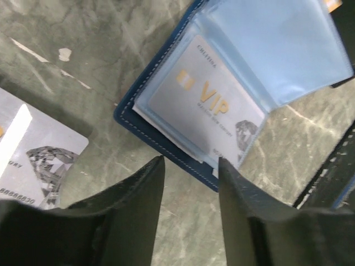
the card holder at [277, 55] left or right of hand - Right.
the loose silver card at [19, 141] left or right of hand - Left.
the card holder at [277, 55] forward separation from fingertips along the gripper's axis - 6.5 cm.
